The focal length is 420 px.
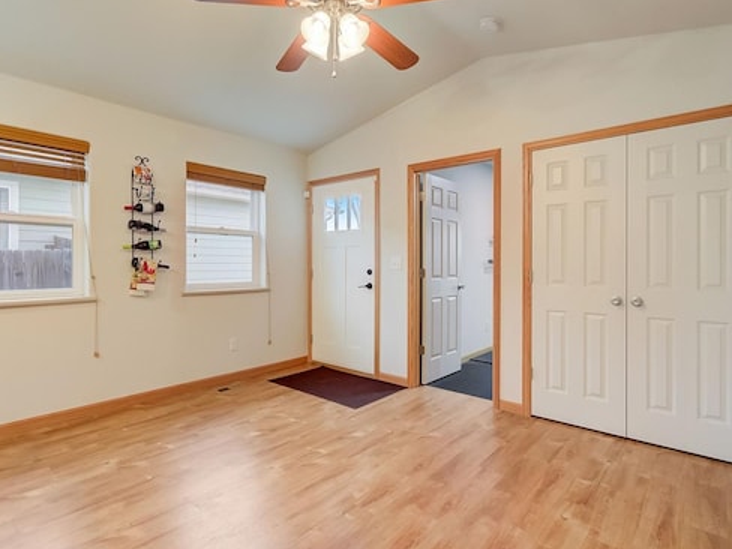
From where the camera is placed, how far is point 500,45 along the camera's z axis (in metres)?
3.09

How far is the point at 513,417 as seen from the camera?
10.6ft

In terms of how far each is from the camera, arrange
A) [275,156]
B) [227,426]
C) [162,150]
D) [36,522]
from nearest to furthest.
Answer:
[36,522] < [227,426] < [162,150] < [275,156]

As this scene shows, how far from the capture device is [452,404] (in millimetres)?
3502

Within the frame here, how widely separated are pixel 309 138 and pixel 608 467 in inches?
145

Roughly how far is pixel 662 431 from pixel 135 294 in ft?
12.6

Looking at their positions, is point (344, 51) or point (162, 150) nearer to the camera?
point (344, 51)

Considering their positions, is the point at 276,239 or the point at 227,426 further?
the point at 276,239

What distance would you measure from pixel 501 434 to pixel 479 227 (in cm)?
286

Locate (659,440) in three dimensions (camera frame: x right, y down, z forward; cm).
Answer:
(183, 103, 275)

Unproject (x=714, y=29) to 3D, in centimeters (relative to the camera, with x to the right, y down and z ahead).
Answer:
(201, -142, 251)

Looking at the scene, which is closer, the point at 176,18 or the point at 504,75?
the point at 176,18

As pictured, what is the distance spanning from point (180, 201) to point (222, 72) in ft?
3.87

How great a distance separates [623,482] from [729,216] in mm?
1604

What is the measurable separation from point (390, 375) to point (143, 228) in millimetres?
2555

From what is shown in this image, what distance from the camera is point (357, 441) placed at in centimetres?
276

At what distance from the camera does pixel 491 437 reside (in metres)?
2.86

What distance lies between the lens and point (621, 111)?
282 centimetres

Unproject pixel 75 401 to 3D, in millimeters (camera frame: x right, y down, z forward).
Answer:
(-2139, 931, 3033)

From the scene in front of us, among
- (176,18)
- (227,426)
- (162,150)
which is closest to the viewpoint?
(176,18)

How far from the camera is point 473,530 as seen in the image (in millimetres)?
1875

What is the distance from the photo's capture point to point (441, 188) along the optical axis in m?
4.22

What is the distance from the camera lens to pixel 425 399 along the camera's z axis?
11.8ft
